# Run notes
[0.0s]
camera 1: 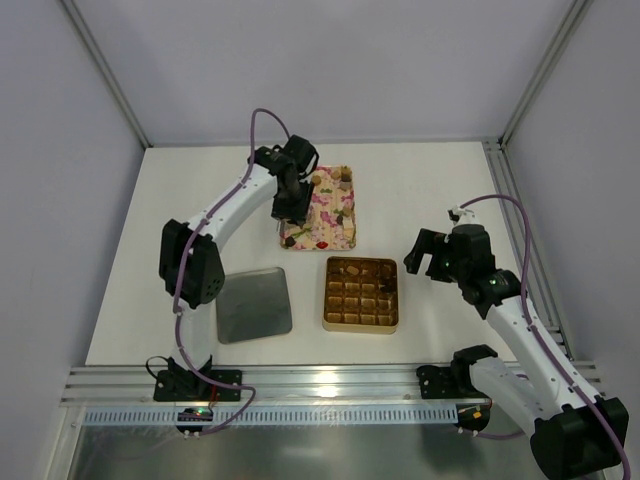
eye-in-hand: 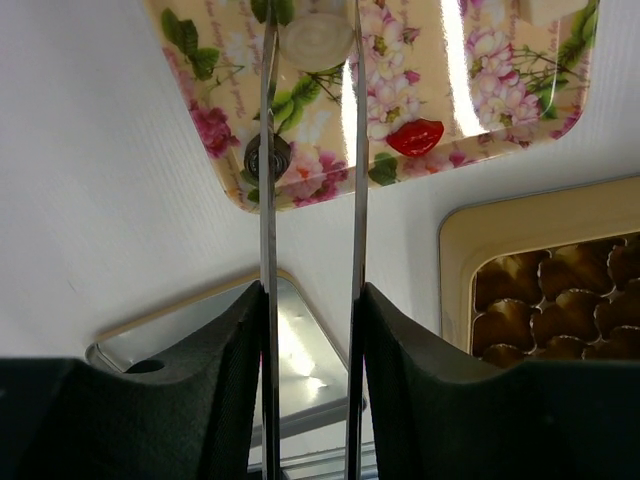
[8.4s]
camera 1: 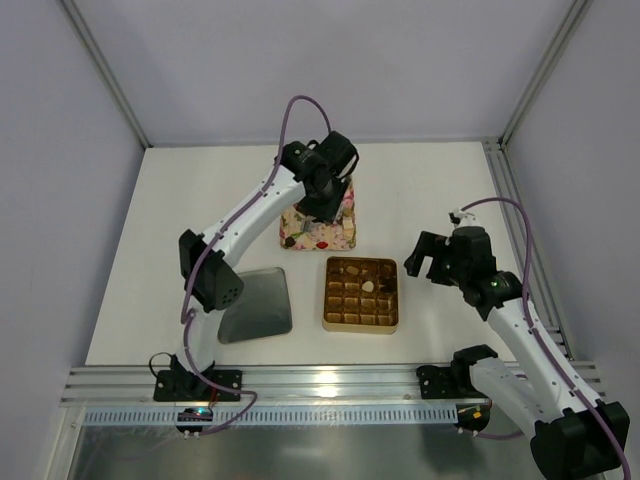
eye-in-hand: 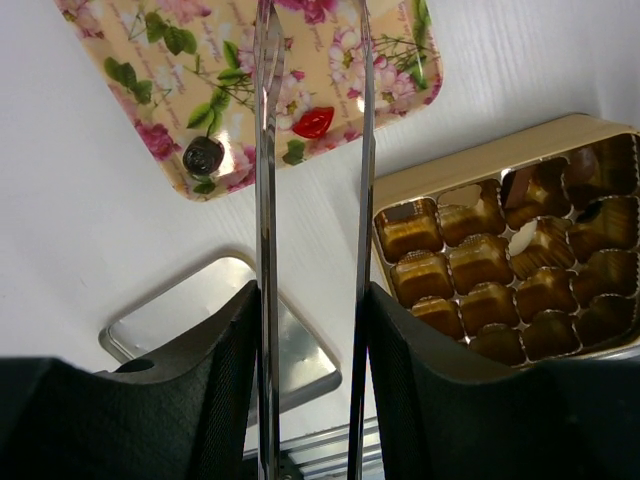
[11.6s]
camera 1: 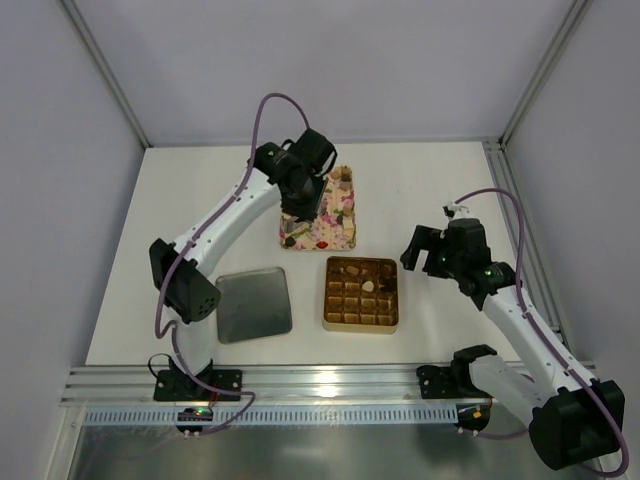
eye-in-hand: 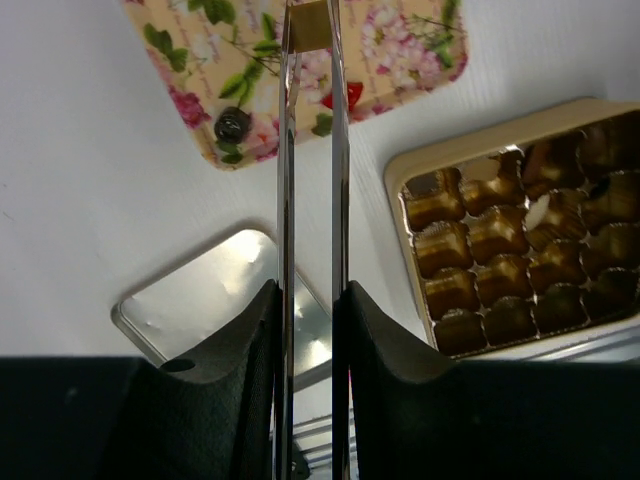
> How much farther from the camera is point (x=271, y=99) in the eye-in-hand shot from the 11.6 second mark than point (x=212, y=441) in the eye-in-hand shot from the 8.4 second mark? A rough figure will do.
0.23m
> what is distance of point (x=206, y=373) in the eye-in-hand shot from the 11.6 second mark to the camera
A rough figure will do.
~0.07m
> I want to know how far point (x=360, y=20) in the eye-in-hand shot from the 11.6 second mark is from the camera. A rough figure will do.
~0.28m
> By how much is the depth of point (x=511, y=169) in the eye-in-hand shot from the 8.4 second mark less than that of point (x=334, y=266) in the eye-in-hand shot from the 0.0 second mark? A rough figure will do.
0.04m
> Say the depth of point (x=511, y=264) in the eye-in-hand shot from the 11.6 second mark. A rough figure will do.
~0.34m
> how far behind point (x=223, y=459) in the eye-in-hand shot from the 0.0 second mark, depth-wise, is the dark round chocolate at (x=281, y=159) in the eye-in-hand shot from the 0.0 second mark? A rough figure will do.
~0.15m
